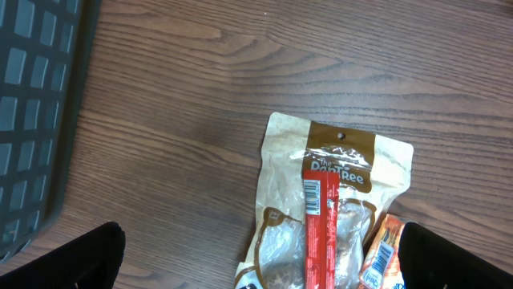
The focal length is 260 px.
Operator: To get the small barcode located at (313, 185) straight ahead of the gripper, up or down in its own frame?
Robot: Down.
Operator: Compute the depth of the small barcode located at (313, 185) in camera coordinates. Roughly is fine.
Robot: About 249 millimeters.
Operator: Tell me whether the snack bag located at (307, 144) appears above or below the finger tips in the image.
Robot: Above.
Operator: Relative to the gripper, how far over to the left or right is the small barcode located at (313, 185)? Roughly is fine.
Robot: Right 54 millimeters.
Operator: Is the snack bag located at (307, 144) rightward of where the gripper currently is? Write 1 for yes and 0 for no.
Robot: 1
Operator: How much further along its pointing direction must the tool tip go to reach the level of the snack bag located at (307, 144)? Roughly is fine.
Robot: About 168 millimeters.
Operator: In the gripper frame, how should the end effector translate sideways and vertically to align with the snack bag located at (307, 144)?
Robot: Right 51 millimeters, down 44 millimeters.
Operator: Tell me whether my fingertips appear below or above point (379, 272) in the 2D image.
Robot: Above.
